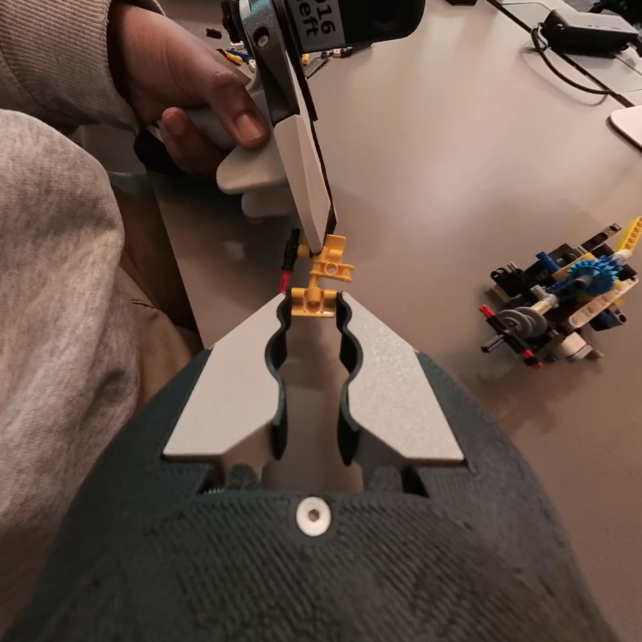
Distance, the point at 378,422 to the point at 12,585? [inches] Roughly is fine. 6 inches or so.
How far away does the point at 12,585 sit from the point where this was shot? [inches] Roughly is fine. Maybe 4 inches.
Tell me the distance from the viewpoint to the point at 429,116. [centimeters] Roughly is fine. Approximately 31 centimeters.
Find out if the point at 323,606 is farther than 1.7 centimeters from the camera yep
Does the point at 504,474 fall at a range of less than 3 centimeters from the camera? nope
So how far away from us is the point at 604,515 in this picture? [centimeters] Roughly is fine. It's 16 centimeters away.
